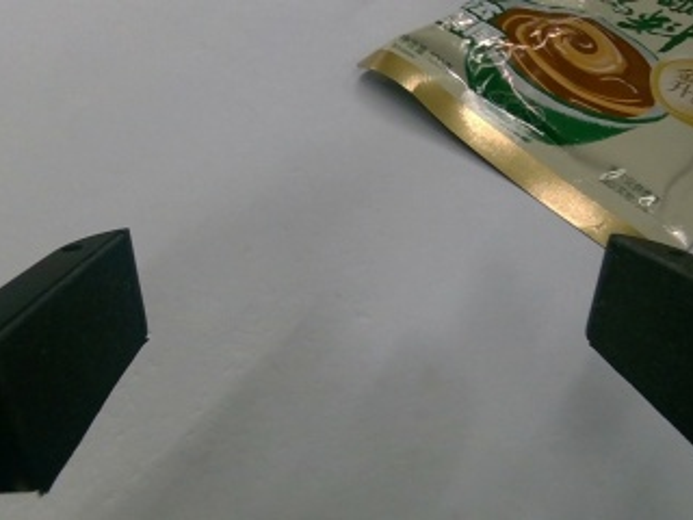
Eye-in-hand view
<question>What depth does the camera see the packet at <590, 98> at? Reply in plain English.</question>
<answer>Seen from the camera, the packet at <590, 98> lies at a depth of 15.7 centimeters.</answer>
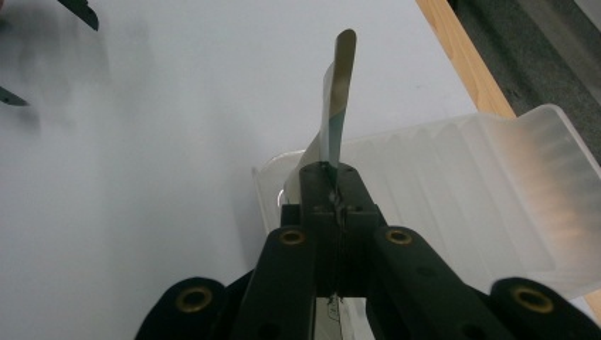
<question>What depth does the camera see the spot at pixel <65, 14> at? Reply in plain English.</question>
<answer>Seen from the camera, the spot at pixel <65, 14> lies at a depth of 32.7 centimeters.</answer>
